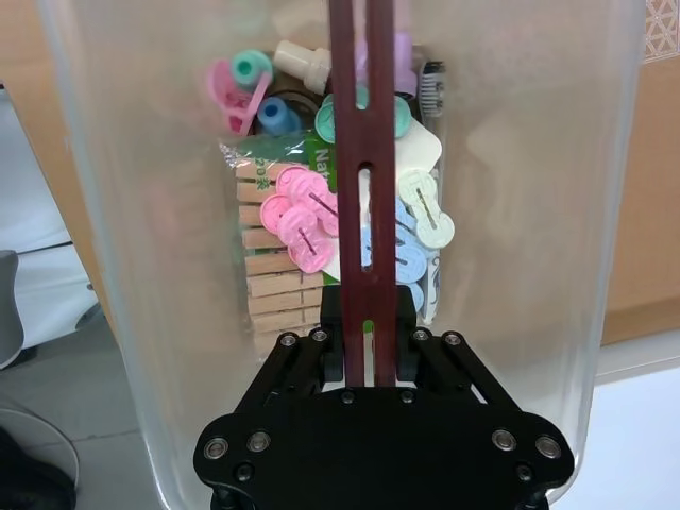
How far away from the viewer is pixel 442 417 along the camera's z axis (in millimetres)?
116

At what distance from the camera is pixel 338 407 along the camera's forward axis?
12.0 cm

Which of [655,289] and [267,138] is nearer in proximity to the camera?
[267,138]

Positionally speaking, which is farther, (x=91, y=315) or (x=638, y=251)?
(x=91, y=315)

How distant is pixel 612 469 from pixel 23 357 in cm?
103.6

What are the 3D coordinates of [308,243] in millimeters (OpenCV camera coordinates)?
(-18, -7, 257)

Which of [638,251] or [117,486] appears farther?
[117,486]

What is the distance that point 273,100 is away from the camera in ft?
0.888

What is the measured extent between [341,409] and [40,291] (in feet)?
1.599

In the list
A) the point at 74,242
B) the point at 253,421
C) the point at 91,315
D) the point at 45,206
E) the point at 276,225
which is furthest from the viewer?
the point at 91,315

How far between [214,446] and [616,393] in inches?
13.60

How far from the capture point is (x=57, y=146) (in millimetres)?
290

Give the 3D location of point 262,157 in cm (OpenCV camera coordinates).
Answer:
(-4.8, -6.3, 26.9)

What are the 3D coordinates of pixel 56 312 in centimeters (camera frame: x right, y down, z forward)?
(-39.9, 8.2, 58.7)

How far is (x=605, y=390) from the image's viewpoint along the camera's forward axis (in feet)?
1.089

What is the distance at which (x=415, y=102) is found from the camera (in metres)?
0.263

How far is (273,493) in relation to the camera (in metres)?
0.097

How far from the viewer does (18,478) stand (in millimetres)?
899

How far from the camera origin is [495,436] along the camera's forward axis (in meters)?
0.110

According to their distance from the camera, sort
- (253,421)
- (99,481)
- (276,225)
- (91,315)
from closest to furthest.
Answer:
(253,421), (276,225), (91,315), (99,481)

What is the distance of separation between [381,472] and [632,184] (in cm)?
31.9

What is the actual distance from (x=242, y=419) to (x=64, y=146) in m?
0.270

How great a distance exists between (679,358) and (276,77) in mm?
380
